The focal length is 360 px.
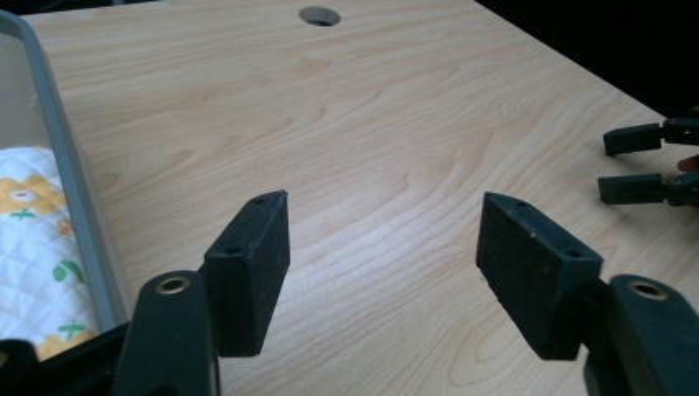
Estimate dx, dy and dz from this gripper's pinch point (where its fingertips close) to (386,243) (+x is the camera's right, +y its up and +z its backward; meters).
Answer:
(0.015, -0.024, -0.124)

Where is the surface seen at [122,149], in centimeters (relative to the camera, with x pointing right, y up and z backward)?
(-16.0, 3.4, -25.2)

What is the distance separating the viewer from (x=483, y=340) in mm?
205

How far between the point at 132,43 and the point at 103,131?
11.9 cm

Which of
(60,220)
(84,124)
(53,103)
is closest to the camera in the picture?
(53,103)

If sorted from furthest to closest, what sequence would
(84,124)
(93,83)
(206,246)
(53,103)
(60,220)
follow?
(93,83), (84,124), (206,246), (60,220), (53,103)

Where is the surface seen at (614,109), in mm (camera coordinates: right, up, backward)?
(290, 96, -386)

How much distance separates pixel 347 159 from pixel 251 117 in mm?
87

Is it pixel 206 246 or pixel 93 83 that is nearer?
pixel 206 246

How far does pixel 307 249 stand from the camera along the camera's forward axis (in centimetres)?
22.5

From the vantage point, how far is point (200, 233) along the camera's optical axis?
0.724 feet

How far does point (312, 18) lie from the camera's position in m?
0.409

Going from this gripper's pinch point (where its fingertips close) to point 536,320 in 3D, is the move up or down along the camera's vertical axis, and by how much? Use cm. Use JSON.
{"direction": "down", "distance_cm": 2.0}

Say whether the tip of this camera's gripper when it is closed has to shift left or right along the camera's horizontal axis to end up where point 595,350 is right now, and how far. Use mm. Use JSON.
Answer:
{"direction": "right", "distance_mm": 35}

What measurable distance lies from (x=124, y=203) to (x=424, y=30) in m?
0.375

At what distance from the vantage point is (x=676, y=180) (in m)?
0.251

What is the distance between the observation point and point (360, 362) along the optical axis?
188 millimetres

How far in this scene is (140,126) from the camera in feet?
0.879

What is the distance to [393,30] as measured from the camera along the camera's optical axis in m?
0.420

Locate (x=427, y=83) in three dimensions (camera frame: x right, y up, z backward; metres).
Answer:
(0.081, 0.115, -0.360)

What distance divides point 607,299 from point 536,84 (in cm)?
39.2

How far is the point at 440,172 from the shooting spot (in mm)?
284

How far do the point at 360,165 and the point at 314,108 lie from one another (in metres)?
0.074

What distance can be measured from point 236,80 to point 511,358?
300 mm

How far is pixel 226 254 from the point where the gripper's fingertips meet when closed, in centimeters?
5.5

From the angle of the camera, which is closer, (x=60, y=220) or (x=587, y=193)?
(x=60, y=220)

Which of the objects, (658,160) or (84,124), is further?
(658,160)
